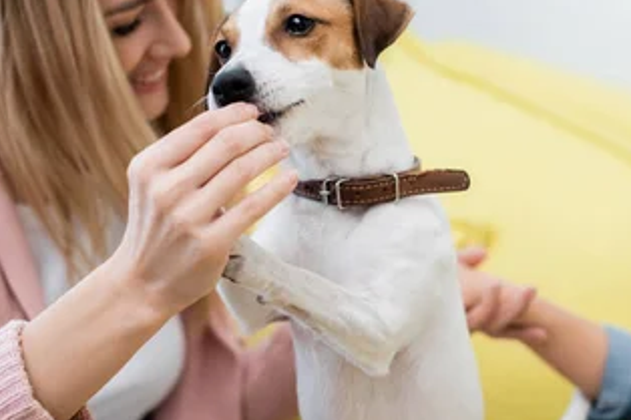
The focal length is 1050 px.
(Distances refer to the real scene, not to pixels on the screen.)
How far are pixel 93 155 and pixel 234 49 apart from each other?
1.13 feet

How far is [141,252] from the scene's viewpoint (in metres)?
0.63

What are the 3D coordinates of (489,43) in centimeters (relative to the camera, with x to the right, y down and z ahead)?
(25, -24, 150)

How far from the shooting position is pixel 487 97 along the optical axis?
1.33 metres

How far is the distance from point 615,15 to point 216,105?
99 cm

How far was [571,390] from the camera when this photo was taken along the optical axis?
3.60 feet

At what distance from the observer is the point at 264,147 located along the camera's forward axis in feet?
1.99

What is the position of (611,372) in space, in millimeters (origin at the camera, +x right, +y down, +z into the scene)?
(292, 160, 1015)

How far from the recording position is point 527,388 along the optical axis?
111cm

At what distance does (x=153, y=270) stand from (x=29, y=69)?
368 millimetres

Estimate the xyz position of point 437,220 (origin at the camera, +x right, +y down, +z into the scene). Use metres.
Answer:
(0.08, 0.01, 0.68)

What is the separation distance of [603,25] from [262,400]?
750 mm

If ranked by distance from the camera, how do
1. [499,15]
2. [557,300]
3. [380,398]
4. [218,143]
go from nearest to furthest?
[218,143] → [380,398] → [557,300] → [499,15]

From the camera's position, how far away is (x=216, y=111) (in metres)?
0.61

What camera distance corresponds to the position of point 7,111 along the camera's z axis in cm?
94

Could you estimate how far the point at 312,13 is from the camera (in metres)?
0.64

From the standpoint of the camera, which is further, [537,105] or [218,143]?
[537,105]

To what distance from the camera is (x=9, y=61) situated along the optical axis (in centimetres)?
92

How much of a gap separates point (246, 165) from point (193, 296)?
95 mm

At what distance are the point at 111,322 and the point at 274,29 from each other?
207 mm

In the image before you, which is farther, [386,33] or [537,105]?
[537,105]

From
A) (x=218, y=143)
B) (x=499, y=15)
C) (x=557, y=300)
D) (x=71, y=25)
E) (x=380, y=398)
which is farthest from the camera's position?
(x=499, y=15)

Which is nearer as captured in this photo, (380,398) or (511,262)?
(380,398)
